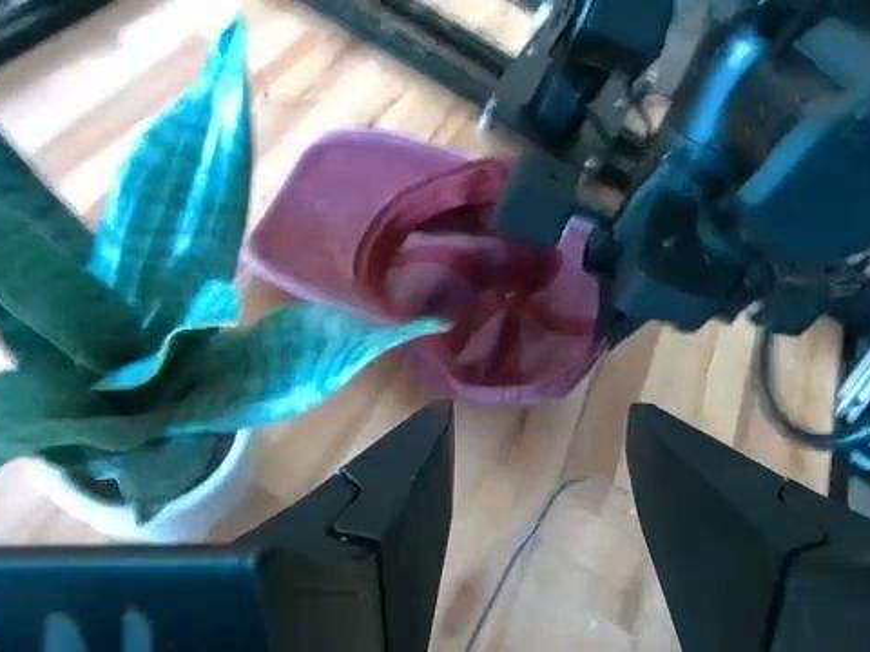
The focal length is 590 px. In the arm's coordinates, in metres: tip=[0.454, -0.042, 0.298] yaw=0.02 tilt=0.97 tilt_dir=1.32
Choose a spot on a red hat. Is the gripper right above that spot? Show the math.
Red hat: pixel (463, 272)
Where the gripper would land: (343, 618)
Gap right in the image ≈ 0.053 m
Gap up in the image ≈ 0.240 m
Image right, in the arm's axes = (cos(yaw), sin(yaw)) = (cos(0.02), sin(0.02)) = (1.000, 0.020)
Image up, in the arm's axes = (-sin(yaw), cos(yaw)) = (-0.020, 1.000)
Move = gap right * image right + gap up * image up = 0.053 * (1.000, 0.020) + 0.240 * (-0.020, 1.000) = (0.048, 0.241) m
New position = tip + move = (0.454, -0.042) + (0.048, 0.241) = (0.502, 0.199) m
Distance to move = sqrt(0.048^2 + 0.241^2) = 0.246 m
Lined up (within 0.02 m)? 0.246 >= 0.02, so no
